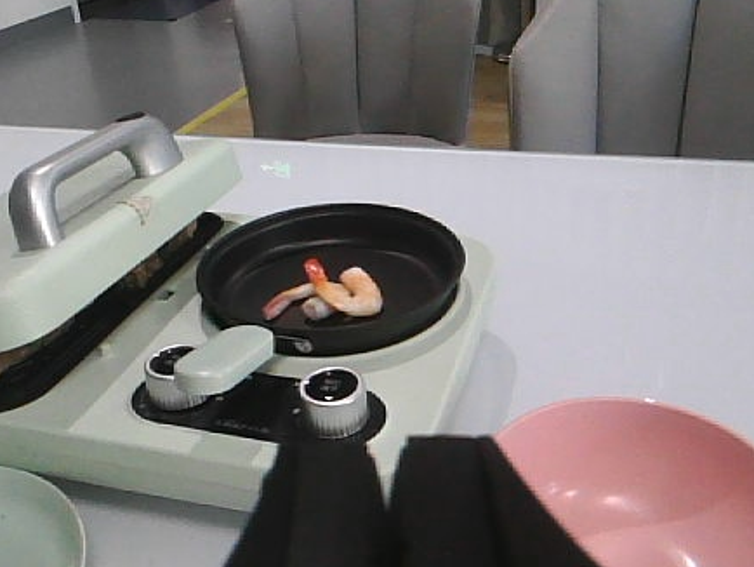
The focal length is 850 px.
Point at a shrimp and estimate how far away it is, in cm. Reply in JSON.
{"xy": [358, 298], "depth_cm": 50.1}
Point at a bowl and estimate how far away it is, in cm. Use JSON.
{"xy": [687, 515], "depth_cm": 39.9}
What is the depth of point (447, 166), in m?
0.859
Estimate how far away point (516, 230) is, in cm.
72.6
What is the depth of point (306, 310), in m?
0.501
